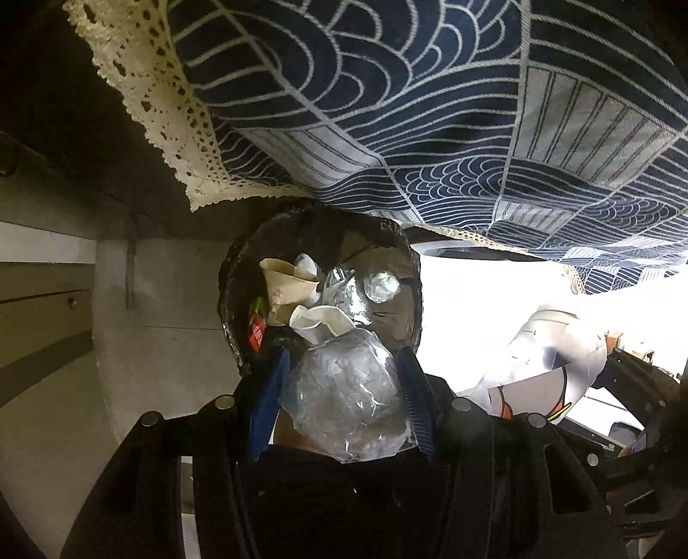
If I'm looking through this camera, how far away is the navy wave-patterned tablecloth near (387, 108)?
I'd estimate 7.5 cm.
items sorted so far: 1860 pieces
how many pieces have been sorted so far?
1860 pieces have been sorted so far.
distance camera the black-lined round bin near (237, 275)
Maybe 25.4 cm.
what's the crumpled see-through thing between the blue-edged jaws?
clear plastic
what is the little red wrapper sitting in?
a round bin with a black liner
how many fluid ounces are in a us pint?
16 fluid ounces
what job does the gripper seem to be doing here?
throwing away trash
